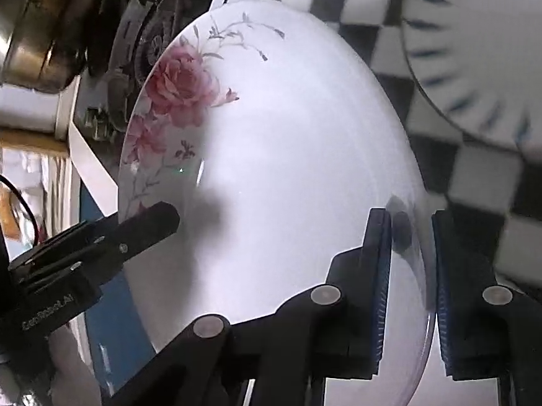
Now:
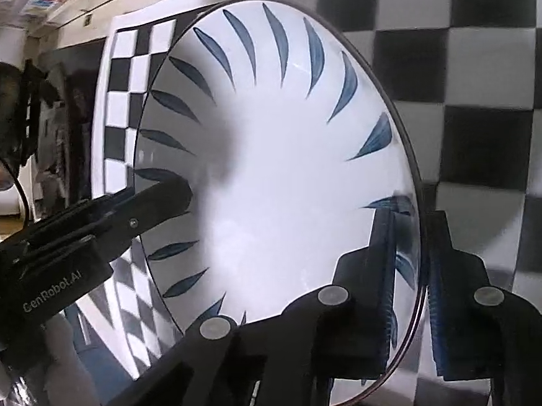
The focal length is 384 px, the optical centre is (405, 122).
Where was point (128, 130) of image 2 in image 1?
hidden
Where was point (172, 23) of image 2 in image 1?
out of view
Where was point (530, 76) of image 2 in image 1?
out of view
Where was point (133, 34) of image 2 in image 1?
out of view
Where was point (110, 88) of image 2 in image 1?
out of view
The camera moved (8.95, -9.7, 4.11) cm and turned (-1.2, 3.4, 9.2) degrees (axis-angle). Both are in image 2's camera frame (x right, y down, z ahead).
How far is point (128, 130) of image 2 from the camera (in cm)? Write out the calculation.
Match in image 1: hidden, so can't triangulate
Estimated depth ≈ 33.0 cm
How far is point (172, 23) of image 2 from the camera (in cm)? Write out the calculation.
Match in image 1: out of view, so can't triangulate
Estimated depth ≈ 29.7 cm
